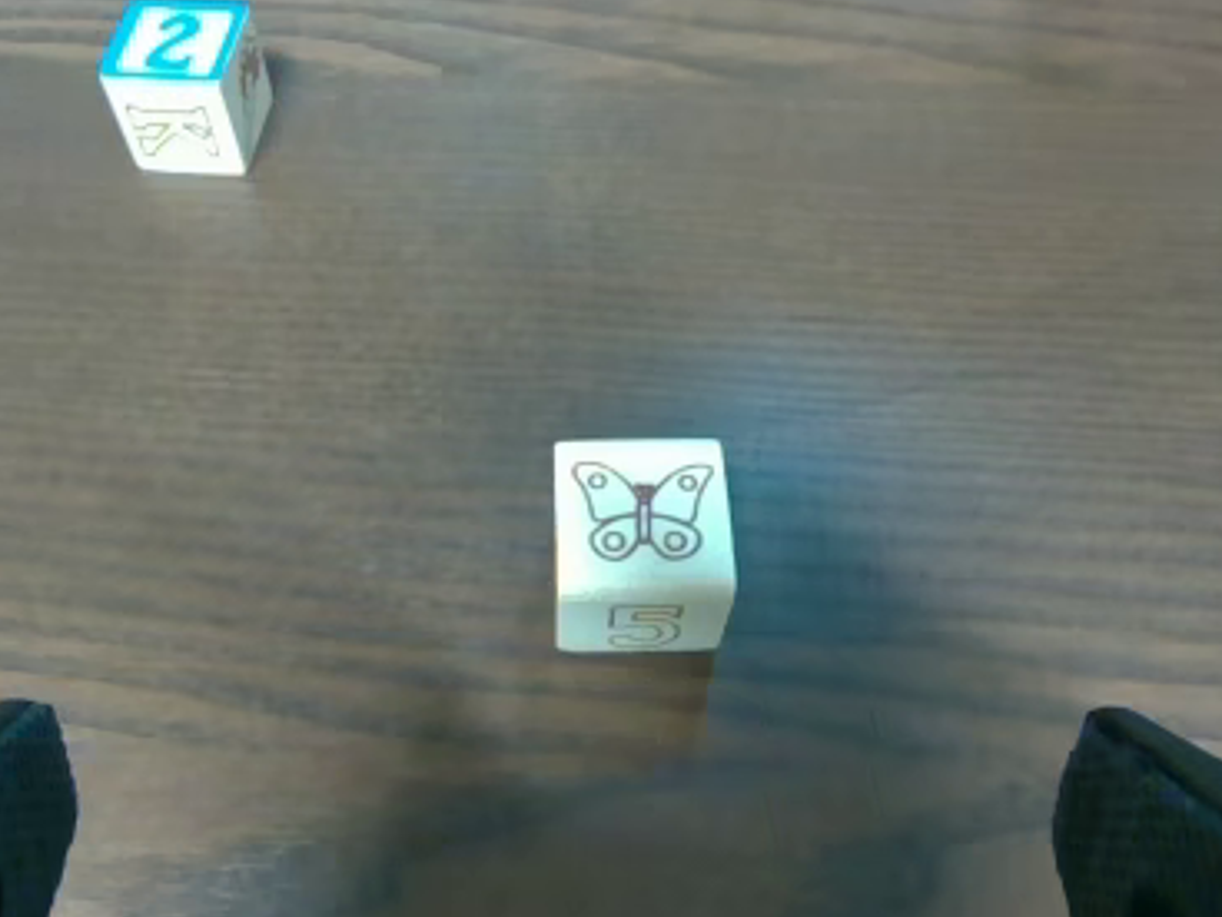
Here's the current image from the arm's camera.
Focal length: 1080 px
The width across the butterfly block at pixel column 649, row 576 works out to 0.029 metres.
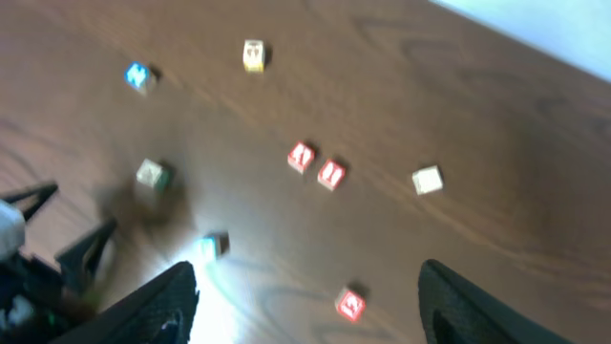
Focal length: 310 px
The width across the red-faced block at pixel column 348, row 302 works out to 0.038 metres.
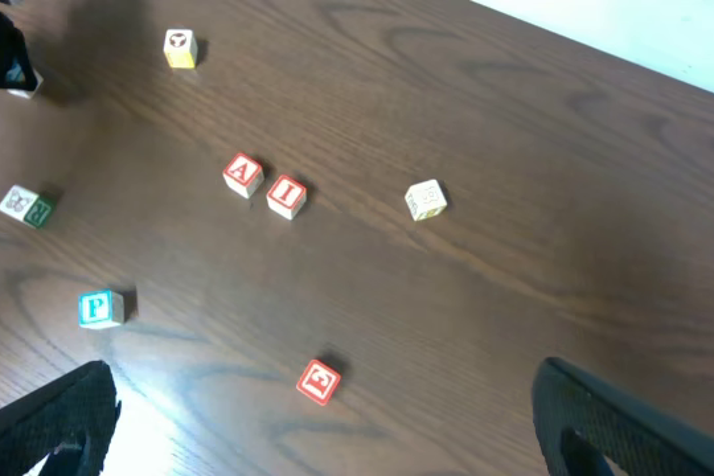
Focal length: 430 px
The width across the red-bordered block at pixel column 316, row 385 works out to 0.032 metres.
